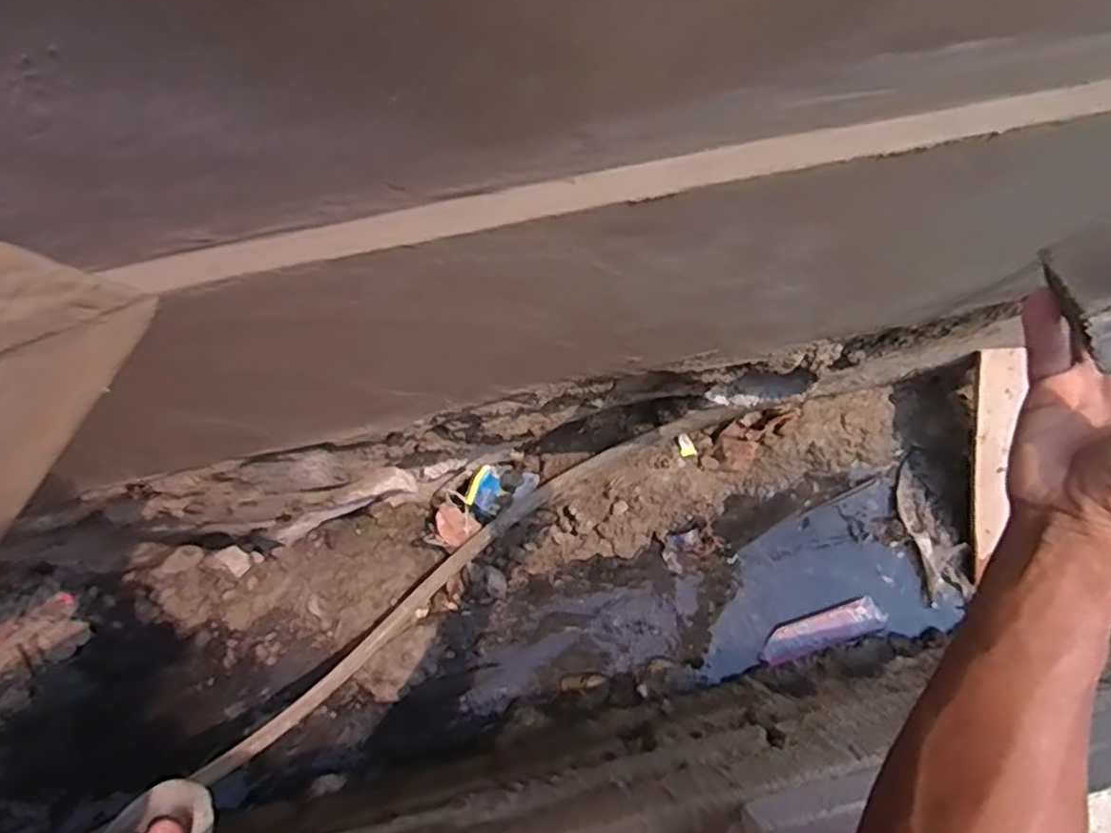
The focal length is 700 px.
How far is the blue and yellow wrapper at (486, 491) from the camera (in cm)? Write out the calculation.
Opposite edges: (495, 465), (475, 515)
Real size ≈ 7.2 cm
Size in the image = sqrt((495 - 475)^2 + (515 - 465)^2) = 54 px
Distance = focal length * real size / size in the image = 700 * 7.2 / 54 = 93.3 cm
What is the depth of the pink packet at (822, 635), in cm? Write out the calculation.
Opposite edges: (759, 657), (885, 614)
Real size ≈ 17.1 cm
Size in the image = sqrt((885 - 759)^2 + (657 - 614)^2) = 133 px
Distance = focal length * real size / size in the image = 700 * 17.1 / 133 = 90.0 cm
